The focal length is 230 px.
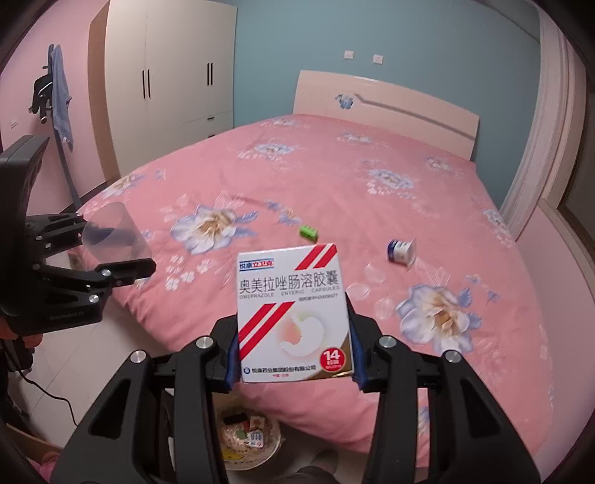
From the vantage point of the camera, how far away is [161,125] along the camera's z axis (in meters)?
1.66

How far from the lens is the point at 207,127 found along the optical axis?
7.184ft

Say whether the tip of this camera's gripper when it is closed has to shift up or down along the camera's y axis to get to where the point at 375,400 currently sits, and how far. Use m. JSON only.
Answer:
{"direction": "down", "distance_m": 0.193}

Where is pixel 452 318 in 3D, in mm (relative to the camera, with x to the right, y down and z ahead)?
(342, 160, 391)

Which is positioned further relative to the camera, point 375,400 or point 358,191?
point 358,191

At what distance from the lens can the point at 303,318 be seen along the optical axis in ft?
0.27

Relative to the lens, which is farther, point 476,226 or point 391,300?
point 476,226

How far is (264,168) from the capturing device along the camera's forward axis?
887 mm

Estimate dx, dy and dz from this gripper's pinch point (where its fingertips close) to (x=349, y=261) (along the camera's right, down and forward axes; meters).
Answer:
(0.124, 0.003, 0.390)

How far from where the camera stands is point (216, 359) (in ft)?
0.23

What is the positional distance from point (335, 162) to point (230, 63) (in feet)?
7.17

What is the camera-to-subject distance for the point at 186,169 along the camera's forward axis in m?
0.85

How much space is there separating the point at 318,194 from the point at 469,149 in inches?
69.48

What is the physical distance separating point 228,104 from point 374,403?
115.92 inches

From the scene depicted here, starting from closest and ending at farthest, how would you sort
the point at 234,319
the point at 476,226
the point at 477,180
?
the point at 234,319, the point at 476,226, the point at 477,180

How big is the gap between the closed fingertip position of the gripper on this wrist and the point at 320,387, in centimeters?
23.1

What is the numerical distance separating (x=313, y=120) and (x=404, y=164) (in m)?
1.05

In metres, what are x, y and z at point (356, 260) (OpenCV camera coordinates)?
(0.143, 0.039, 0.520)

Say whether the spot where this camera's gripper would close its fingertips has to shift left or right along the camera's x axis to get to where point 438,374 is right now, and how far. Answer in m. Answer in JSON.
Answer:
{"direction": "right", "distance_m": 0.050}

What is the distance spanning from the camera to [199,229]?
1.847 feet

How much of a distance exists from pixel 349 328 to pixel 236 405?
2.535 ft

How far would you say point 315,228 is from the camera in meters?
0.60

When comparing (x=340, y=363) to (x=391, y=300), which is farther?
(x=391, y=300)

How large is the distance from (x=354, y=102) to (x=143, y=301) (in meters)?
2.15

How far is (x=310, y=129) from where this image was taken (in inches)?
60.75

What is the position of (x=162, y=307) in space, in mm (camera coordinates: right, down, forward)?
(-253, 121, 371)

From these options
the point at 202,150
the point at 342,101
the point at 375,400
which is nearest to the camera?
the point at 375,400
